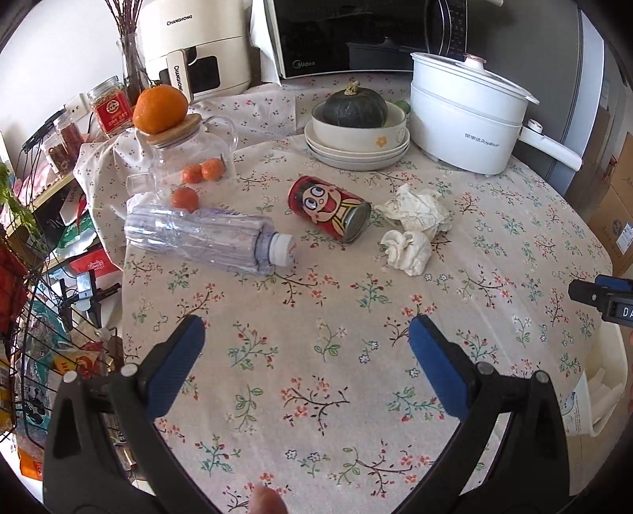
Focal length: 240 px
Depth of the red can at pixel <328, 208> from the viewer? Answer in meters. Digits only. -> 0.247
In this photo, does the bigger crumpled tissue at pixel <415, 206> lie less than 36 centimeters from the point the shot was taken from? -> yes
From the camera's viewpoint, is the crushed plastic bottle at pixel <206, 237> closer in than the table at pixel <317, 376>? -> no
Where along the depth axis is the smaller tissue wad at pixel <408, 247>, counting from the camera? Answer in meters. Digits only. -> 0.227
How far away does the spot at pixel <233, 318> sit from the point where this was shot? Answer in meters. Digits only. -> 0.225
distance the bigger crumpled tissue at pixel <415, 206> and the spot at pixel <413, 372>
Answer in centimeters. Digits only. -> 17.1
